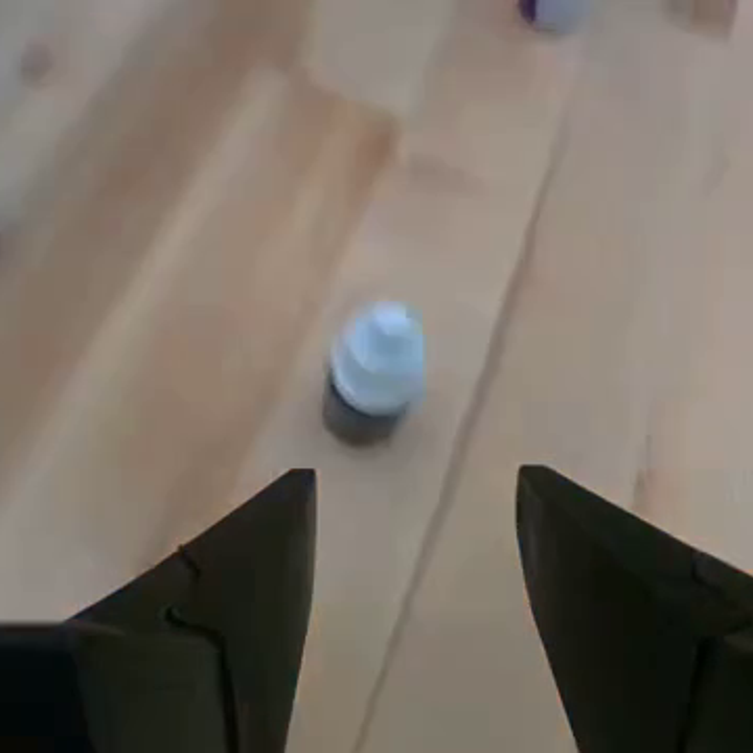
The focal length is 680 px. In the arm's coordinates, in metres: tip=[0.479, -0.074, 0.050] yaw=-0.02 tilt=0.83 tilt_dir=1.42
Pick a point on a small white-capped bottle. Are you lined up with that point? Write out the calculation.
Small white-capped bottle: at (373, 375)
Spot straight below the gripper: (377, 565)
Offset right in the picture ~ -0.006 m
Offset up in the picture ~ 0.029 m
Picture right, in the arm's axes = (cos(yaw), sin(yaw)) = (cos(-0.02), sin(-0.02)) = (1.000, -0.020)
Picture up, in the arm's axes = (-sin(yaw), cos(yaw)) = (0.020, 1.000)
Move = offset right * picture right + offset up * picture up = -0.006 * (1.000, -0.020) + 0.029 * (0.020, 1.000) = (-0.005, 0.029) m
Target = tip + move = (0.479, -0.074) + (-0.005, 0.029) = (0.474, -0.045) m
Length of the move = sqrt((-0.005)**2 + 0.029**2) = 0.029 m
Lined up (within 0.02 m)? 0.029 >= 0.02, so no
